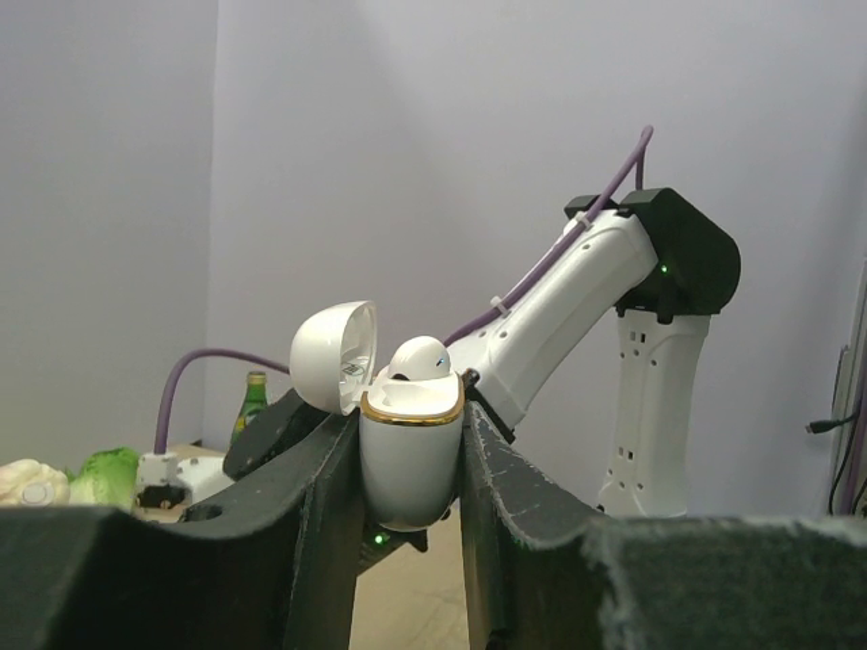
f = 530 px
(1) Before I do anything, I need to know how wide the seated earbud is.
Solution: 0.014m.
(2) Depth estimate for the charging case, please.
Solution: 0.110m.
